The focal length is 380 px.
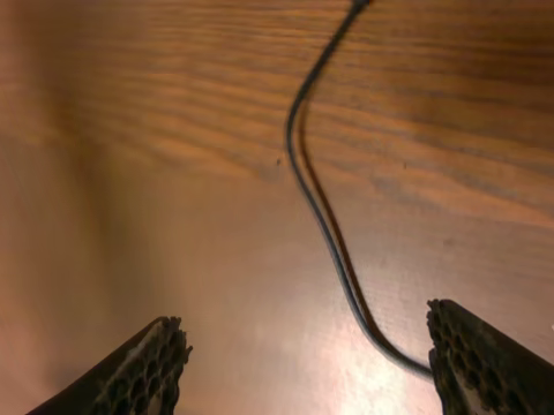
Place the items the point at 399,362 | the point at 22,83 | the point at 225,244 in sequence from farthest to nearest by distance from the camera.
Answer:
the point at 22,83
the point at 225,244
the point at 399,362

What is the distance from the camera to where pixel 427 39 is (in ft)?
0.666

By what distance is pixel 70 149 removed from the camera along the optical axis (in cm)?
33.2

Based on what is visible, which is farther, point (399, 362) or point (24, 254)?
point (24, 254)

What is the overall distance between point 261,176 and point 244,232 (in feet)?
0.131

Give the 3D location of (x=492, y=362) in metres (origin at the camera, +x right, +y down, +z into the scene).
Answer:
(0.040, 0.029, 0.067)

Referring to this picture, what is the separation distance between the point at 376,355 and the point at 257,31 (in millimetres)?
220

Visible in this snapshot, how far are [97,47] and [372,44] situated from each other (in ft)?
0.754

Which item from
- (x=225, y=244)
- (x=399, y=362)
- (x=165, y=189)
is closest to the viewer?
(x=399, y=362)

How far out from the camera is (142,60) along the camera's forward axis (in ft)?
0.962

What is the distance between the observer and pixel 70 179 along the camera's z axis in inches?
13.12

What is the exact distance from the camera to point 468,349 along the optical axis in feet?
0.244

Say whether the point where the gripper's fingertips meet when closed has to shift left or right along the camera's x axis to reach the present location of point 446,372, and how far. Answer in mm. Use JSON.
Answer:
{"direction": "right", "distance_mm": 35}

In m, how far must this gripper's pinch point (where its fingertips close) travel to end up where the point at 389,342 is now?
0.145

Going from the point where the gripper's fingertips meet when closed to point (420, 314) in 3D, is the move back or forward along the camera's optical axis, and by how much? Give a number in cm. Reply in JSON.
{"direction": "forward", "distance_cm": 11.5}

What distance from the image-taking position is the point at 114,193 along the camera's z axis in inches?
12.23

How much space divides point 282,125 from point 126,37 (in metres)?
0.158

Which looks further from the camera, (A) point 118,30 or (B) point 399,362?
(A) point 118,30

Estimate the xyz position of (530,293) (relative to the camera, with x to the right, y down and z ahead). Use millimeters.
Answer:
(130, 44, 186)

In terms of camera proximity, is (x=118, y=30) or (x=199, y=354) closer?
(x=199, y=354)

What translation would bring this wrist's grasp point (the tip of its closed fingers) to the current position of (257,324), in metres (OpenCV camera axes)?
(-0.016, 0.046, 0.162)

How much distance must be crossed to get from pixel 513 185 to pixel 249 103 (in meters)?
0.166

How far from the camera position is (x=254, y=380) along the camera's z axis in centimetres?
25.9

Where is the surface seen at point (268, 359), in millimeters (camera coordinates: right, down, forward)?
(-6, 103, 254)

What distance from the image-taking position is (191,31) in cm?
27.2

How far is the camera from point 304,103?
23.6 centimetres

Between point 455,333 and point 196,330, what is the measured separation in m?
0.231
